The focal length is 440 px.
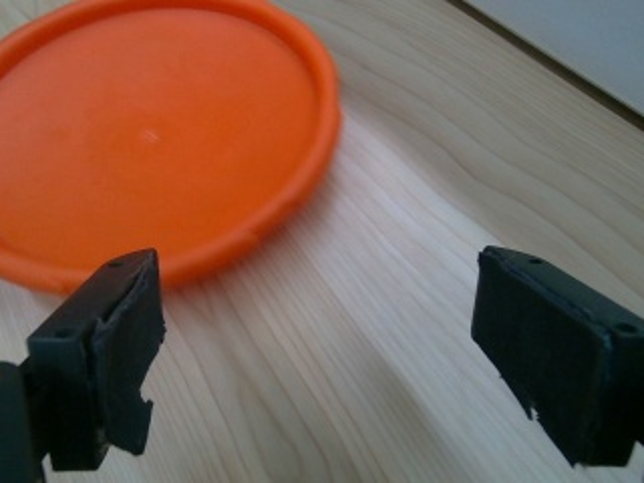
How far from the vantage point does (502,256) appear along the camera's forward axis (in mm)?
89

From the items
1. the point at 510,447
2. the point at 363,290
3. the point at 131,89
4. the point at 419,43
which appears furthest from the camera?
the point at 419,43

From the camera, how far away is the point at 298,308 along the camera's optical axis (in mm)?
140

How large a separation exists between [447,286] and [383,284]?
0.020 metres

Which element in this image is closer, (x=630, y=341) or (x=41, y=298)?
(x=630, y=341)

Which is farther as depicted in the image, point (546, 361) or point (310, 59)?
point (310, 59)

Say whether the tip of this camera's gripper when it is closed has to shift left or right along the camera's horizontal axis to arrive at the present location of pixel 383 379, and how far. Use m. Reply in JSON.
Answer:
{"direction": "right", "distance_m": 0.020}

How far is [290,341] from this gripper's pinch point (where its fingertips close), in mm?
34

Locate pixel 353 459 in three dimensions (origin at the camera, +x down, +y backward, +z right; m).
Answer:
(0.060, -0.120, 0.008)

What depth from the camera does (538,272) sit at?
82mm

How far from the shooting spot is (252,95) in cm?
17.7

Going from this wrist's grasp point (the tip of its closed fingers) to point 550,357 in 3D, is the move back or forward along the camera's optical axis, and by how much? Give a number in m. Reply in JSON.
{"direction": "back", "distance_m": 0.039}

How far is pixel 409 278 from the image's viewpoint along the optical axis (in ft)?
0.477

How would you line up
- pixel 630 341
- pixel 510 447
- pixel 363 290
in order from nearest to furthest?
pixel 630 341
pixel 510 447
pixel 363 290

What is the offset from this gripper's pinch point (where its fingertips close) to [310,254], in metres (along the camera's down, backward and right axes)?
(-0.002, -0.036, -0.002)

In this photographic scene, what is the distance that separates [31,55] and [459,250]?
0.200 metres

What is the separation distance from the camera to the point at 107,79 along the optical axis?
0.180 metres

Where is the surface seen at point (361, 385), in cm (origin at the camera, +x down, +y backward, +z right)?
(4.2, -12.9, 1.1)

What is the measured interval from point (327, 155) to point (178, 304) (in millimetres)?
72

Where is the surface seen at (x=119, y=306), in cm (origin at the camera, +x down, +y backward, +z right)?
(1.1, -7.0, -3.4)

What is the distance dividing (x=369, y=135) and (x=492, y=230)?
58 millimetres

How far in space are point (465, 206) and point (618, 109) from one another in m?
0.080

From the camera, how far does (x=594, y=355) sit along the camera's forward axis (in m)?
0.065

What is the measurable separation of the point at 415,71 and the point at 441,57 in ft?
0.049

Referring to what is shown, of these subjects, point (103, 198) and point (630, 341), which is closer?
point (630, 341)

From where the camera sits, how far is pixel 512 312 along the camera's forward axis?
3.31 inches

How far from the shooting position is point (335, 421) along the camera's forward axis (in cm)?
12.4
